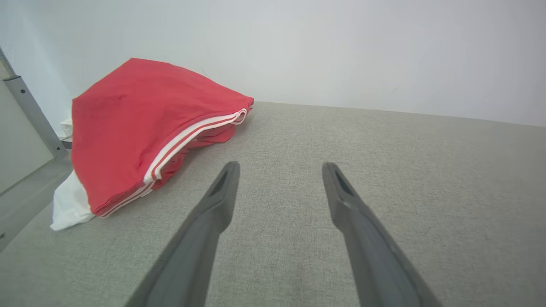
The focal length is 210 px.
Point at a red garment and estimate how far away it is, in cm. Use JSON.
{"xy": [154, 111], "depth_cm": 23.5}
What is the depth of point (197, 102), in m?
0.278
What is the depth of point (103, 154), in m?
0.215
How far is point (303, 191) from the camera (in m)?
0.240
